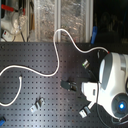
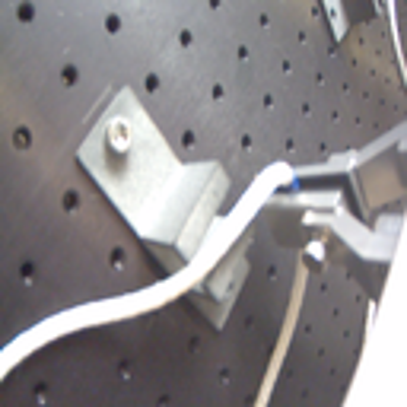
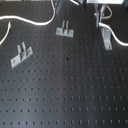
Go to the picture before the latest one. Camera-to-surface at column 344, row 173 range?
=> Close to 108 millimeters.
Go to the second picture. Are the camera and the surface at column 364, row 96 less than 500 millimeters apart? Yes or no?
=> yes
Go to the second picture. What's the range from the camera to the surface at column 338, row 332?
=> Close to 225 millimeters.
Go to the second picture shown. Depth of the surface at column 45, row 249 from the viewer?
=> Its depth is about 108 millimeters.
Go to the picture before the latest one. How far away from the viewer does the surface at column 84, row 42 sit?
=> Estimated at 115 millimeters.
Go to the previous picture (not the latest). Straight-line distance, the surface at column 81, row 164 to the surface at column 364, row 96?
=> About 230 millimeters apart.
